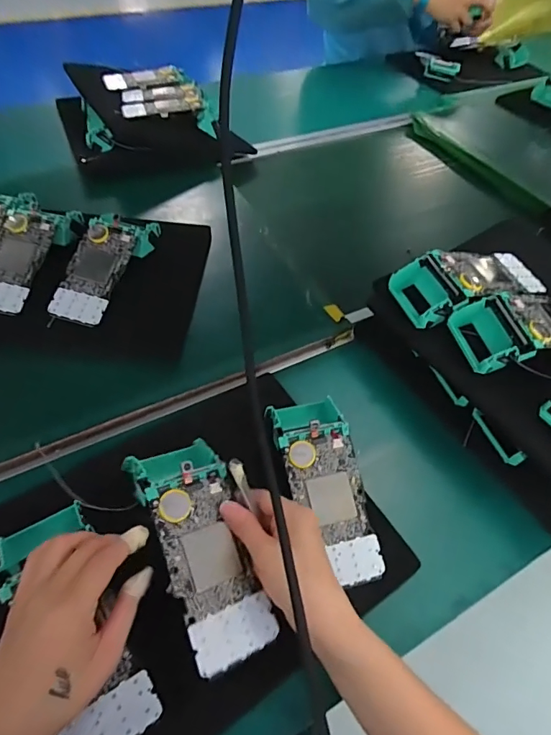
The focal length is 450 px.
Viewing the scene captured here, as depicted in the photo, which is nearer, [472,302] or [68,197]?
[472,302]

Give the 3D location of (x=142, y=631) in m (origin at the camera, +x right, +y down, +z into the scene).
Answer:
(-0.100, 0.199, 0.340)

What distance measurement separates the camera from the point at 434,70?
109.4cm

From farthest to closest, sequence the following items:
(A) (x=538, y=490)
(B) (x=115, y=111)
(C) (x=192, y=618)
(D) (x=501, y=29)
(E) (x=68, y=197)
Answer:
1. (D) (x=501, y=29)
2. (B) (x=115, y=111)
3. (E) (x=68, y=197)
4. (A) (x=538, y=490)
5. (C) (x=192, y=618)

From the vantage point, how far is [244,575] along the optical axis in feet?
1.135

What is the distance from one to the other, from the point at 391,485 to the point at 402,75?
1.134 meters

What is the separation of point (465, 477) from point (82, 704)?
14.99 inches

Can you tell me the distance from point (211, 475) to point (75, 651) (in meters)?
0.146

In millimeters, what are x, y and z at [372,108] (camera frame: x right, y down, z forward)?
(240, -637, 1113)

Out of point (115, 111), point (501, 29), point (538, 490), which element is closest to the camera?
point (538, 490)

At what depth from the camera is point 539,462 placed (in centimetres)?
44.4

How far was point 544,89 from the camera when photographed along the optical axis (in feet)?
3.309

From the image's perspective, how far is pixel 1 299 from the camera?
52.9 cm

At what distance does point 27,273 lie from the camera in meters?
0.546

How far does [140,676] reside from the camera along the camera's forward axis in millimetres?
333

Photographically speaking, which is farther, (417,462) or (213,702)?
(417,462)

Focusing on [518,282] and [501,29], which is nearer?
[518,282]

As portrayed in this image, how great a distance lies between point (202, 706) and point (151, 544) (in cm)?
12.4

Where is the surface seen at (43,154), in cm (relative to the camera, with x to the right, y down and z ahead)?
(-37.7, -34.6, 73.7)

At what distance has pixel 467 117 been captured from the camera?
3.352 feet

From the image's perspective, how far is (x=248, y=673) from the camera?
0.349 metres

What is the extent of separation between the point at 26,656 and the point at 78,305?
1.192 ft

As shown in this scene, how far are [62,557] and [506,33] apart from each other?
218.4 centimetres
